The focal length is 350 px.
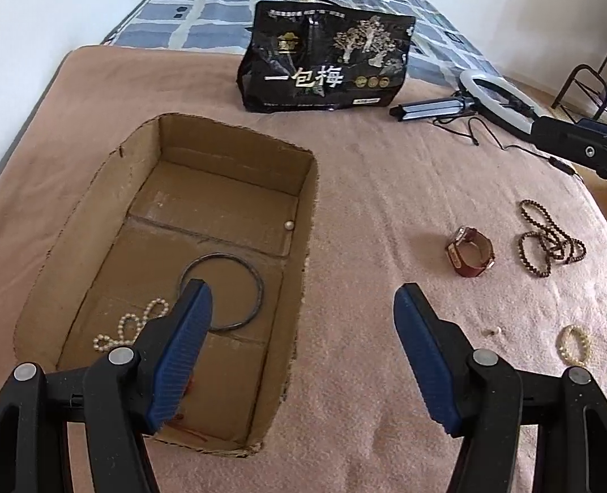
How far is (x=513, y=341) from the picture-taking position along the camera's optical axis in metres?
0.310

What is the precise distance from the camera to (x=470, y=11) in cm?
133.4

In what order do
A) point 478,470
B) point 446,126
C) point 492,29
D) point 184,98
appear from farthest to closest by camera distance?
1. point 492,29
2. point 446,126
3. point 184,98
4. point 478,470

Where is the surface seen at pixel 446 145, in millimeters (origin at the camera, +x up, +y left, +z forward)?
(147, -216, 479)

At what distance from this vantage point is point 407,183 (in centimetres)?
40.8

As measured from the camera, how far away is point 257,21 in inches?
13.05

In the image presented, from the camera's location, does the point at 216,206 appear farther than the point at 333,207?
No

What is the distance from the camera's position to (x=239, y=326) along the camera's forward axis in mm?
266

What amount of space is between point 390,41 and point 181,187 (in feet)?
1.121

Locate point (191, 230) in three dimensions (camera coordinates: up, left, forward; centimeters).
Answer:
(1.3, 10.0, 30.1)

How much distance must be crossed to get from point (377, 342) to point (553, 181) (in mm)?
480

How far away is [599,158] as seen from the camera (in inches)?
4.51

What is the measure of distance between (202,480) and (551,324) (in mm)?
388

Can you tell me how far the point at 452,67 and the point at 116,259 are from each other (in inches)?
32.24

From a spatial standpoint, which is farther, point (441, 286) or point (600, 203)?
point (600, 203)

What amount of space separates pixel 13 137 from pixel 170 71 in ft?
0.819

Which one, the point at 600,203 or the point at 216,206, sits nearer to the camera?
the point at 216,206

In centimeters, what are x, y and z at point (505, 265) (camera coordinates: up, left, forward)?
(-3.0, -23.9, 36.5)

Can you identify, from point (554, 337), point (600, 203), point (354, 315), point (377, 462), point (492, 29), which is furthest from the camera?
point (492, 29)

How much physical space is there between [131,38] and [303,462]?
69.0cm

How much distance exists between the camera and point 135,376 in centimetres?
7.3

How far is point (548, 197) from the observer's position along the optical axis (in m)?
0.470

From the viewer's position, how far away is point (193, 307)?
4.00 inches
